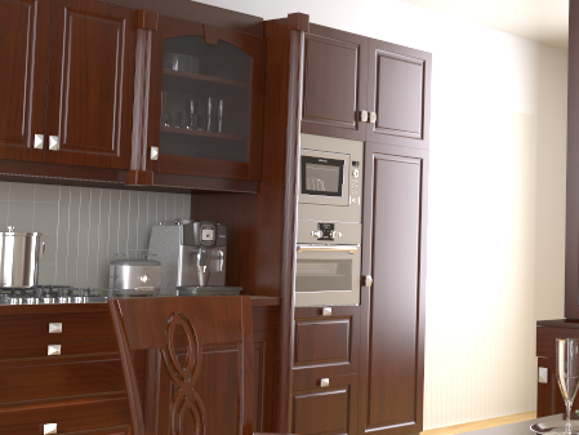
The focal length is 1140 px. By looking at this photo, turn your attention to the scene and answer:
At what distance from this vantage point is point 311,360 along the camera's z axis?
509 centimetres

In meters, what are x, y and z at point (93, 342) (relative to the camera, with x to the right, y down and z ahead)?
(-0.70, 0.45, 4.26)

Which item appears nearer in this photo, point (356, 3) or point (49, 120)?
point (49, 120)

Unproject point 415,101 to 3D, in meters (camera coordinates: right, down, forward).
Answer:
(0.63, -0.58, 5.62)

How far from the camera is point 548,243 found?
25.0 feet

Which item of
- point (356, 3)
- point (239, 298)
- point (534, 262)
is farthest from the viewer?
point (534, 262)

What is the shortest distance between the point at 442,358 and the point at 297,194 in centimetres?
224

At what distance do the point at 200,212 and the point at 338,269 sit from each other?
0.68m

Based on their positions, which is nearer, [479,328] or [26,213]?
[26,213]

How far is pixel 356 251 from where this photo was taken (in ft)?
17.4

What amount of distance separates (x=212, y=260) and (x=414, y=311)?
3.91ft

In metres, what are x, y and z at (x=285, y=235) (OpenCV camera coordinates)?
(-0.01, 0.08, 4.89)

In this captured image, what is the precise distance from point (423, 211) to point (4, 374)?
2390 millimetres

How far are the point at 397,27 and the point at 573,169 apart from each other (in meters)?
2.63

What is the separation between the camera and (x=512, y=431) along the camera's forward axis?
5.83 feet

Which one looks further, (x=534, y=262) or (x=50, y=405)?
(x=534, y=262)

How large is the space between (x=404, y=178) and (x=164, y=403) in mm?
1732

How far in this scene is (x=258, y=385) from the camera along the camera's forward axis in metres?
4.86

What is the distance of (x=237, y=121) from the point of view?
16.1 feet

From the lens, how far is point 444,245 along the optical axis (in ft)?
22.2

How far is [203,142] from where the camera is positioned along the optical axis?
4782mm

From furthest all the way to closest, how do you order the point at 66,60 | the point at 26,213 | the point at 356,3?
the point at 356,3, the point at 26,213, the point at 66,60

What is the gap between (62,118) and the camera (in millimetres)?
4296
